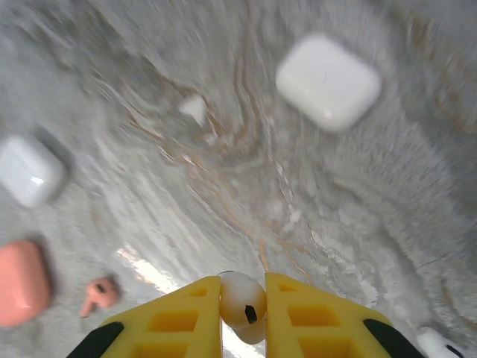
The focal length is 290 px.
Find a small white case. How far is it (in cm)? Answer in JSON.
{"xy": [32, 173], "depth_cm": 22.0}
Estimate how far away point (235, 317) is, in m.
0.08
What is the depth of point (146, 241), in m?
0.21
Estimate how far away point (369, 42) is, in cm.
18.6
